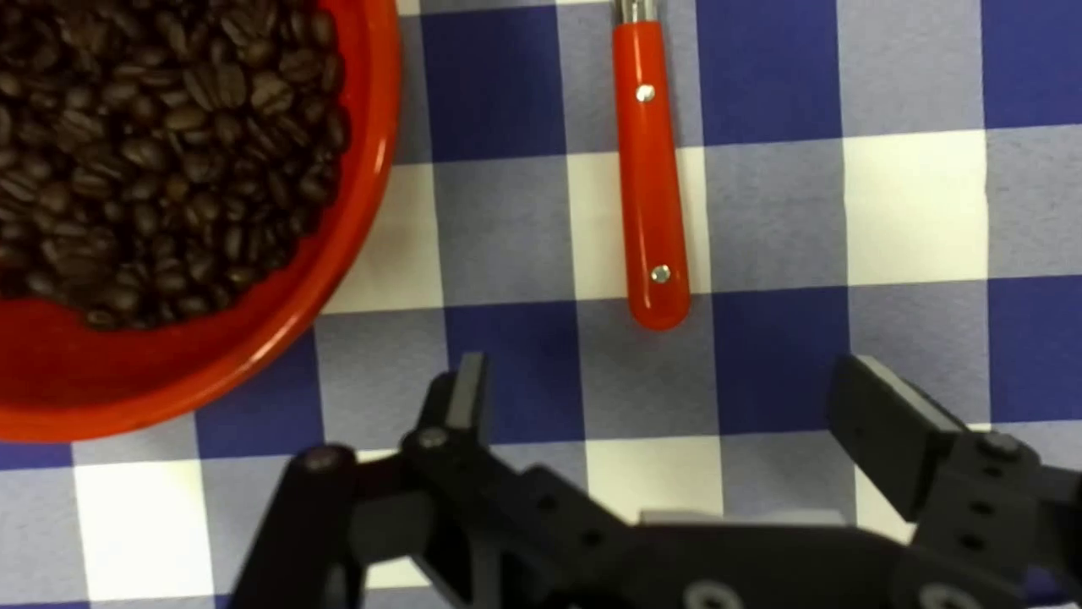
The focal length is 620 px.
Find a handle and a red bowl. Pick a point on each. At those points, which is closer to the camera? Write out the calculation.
Handle: at (659, 293), depth ≈ 17.5 cm
Red bowl: at (91, 386), depth ≈ 15.5 cm
Comparison: 15.5 < 17.5
Answer: red bowl
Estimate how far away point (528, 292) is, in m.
0.188
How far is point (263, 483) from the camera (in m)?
0.195
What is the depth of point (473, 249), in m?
0.187
